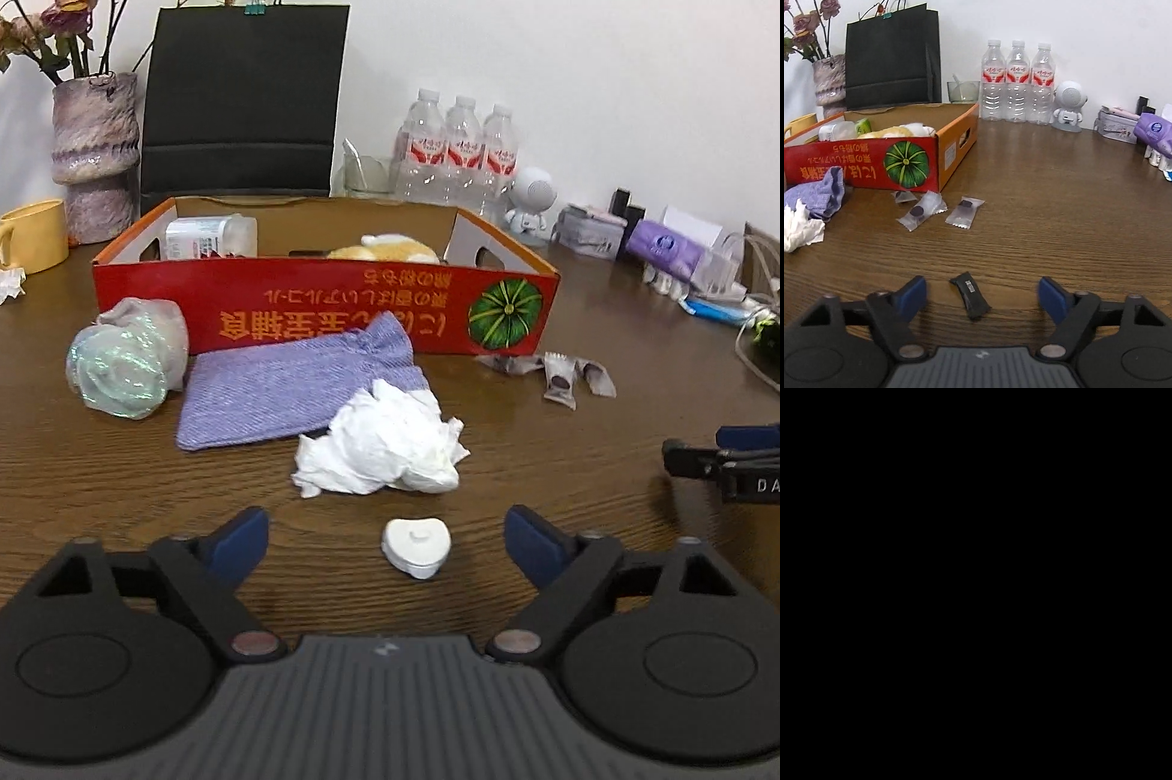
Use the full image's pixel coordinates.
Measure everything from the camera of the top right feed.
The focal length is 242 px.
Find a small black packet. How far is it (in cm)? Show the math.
Pixel: (971, 294)
Edge pixels: (962, 300), (980, 291)
Size in the image = √((980 − 962)² + (300 − 291)²) = 20 px
Physical size ≈ 1.4 cm
Distance = focal length × physical size ÷ size in the image = 242 × 1.4 ÷ 20 = 16.9 cm
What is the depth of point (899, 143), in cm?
24.4
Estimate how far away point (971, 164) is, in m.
0.35
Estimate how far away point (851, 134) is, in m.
0.39
